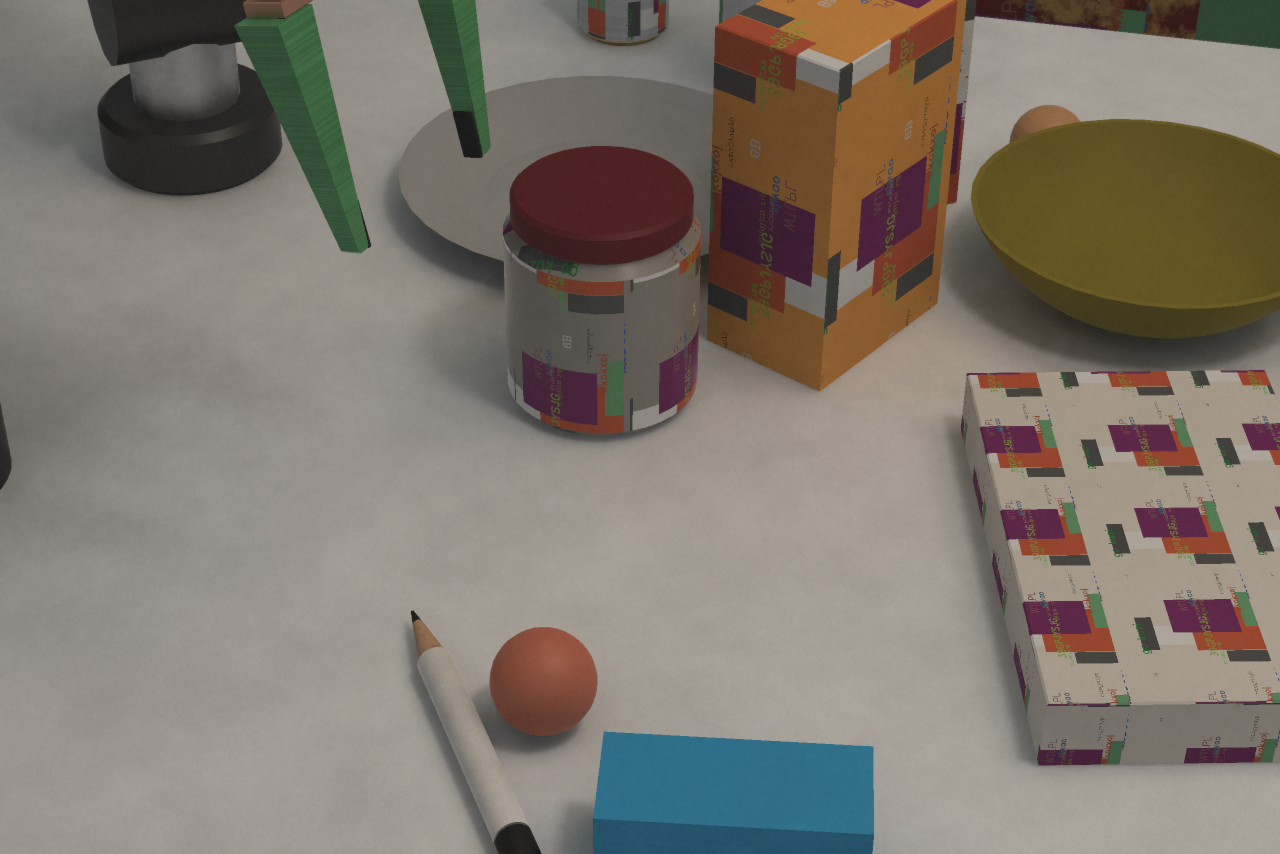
### Am I right that the bowl @ (1138, 224) is closer to the camera than the block @ (732, 796), or not?
nope

### Am I right that the box @ (829, 177) is closer to the camera than the surface at (958, 211), or not?
yep

### Am I right that the surface at (663, 834) is closer to the camera than the surface at (652, 189), or not?
yep

